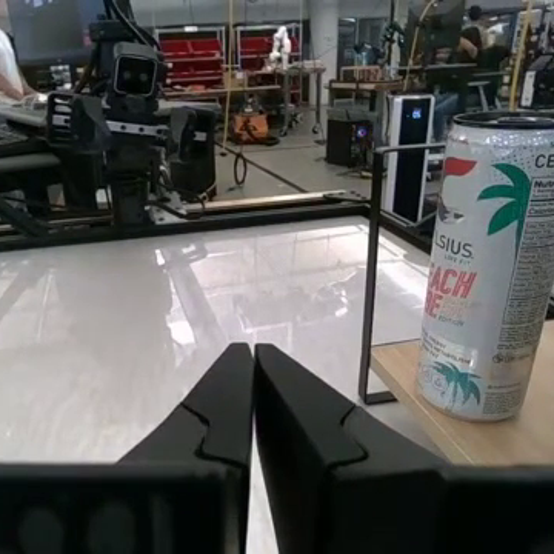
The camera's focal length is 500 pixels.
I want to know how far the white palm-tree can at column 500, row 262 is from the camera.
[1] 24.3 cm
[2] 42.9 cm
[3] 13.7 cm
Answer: 1
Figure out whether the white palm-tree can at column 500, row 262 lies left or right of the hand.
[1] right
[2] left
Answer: 1
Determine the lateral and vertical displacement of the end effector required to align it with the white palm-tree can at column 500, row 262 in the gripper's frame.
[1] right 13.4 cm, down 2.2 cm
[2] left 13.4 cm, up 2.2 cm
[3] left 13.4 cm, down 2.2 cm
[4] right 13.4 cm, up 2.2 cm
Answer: 1
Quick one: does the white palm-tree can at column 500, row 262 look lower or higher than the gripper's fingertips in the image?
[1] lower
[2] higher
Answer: 2
